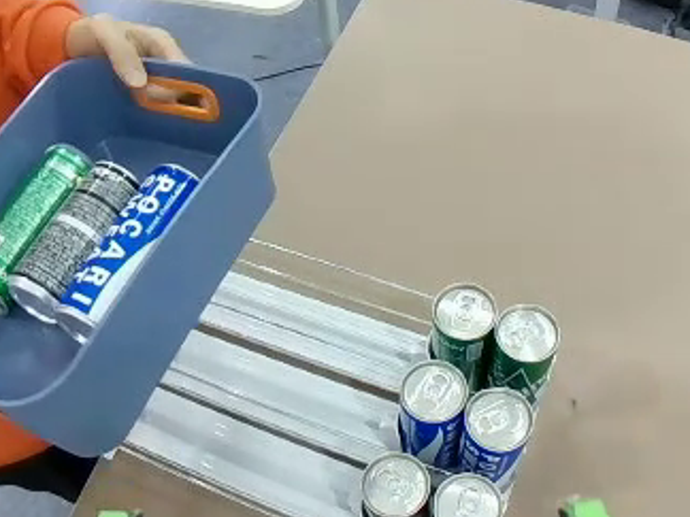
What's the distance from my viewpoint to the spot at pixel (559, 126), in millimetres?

892 millimetres

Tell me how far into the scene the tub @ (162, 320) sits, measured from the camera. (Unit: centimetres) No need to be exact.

51 centimetres

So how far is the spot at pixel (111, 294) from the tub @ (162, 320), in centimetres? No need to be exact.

4 centimetres

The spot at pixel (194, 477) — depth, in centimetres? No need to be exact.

68 centimetres

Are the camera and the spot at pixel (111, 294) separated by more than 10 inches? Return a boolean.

true

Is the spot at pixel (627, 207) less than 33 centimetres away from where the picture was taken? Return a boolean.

false

